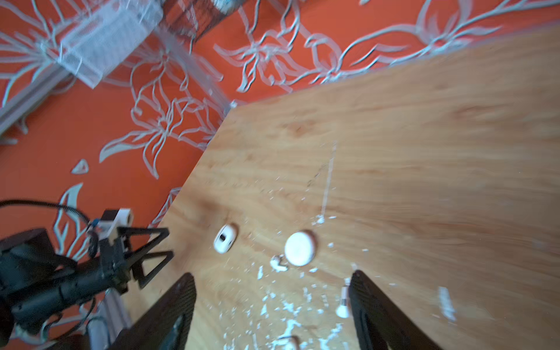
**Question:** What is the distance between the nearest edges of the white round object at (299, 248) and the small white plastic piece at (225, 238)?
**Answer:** 14.4 centimeters

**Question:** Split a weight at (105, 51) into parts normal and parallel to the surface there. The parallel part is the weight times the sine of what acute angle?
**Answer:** 77°

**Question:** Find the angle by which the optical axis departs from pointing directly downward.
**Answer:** 48°

